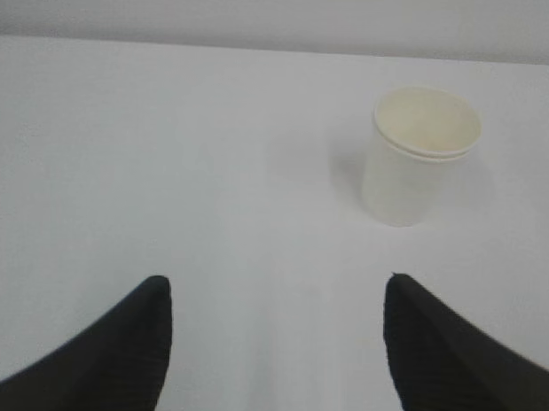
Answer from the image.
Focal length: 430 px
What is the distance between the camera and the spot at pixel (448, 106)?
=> 12.4 inches
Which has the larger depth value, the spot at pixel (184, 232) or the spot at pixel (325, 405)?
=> the spot at pixel (184, 232)
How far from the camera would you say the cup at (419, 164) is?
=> 11.1 inches
